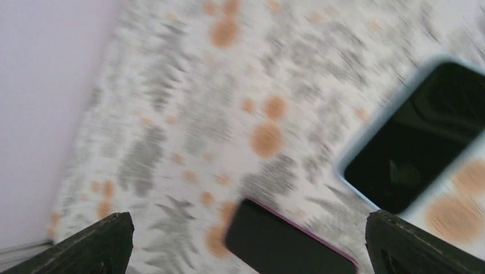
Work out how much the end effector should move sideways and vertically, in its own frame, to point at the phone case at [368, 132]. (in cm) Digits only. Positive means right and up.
(12.6, -3.3)
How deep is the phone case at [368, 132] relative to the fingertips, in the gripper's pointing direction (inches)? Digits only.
6.5
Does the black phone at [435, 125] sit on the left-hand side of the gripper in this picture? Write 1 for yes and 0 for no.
0
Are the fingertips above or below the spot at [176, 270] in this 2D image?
above
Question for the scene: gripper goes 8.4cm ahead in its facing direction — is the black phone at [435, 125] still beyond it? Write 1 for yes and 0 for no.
1
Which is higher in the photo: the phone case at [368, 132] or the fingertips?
the phone case at [368, 132]
